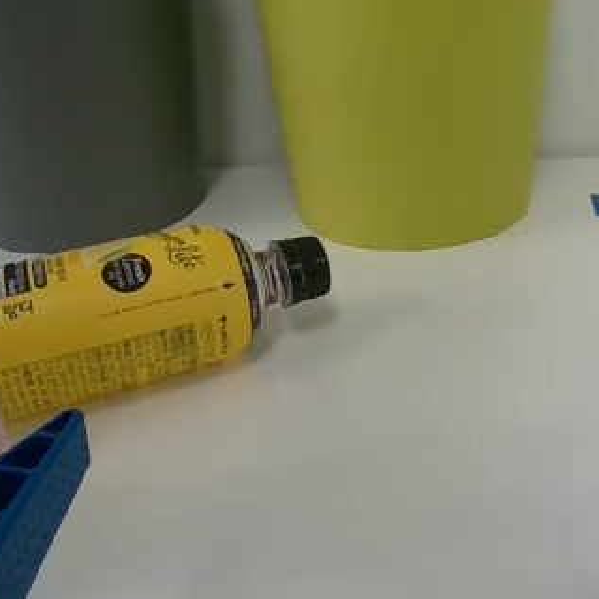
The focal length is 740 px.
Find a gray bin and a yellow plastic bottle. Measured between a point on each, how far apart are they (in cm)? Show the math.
Gray bin: pixel (53, 44), depth: about 43.0 cm
Yellow plastic bottle: pixel (76, 327), depth: about 29.3 cm
Gap across the image: about 15.9 cm
Depth gap = 43.0 - 29.3 = 13.7 cm
Distance = sqrt(gap across the image^2 + depth gap^2) = sqrt(15.9^2 + 13.7^2) = 21.0 cm
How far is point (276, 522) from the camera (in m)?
0.251
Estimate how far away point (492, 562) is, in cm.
22.9
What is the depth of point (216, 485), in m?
0.270
